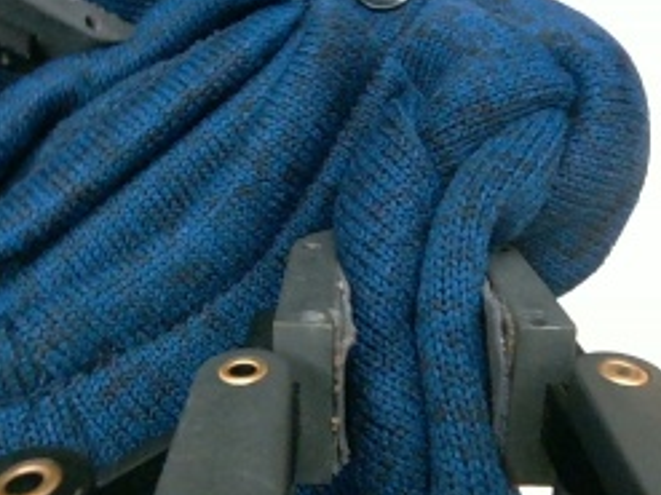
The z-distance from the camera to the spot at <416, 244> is 8.1cm.
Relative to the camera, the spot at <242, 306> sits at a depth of 9.1cm.
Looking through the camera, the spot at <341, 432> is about 7.3cm away.
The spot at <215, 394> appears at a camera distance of 6.2cm.
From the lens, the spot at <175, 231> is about 9.1cm away.
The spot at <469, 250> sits 7.8cm from the camera.
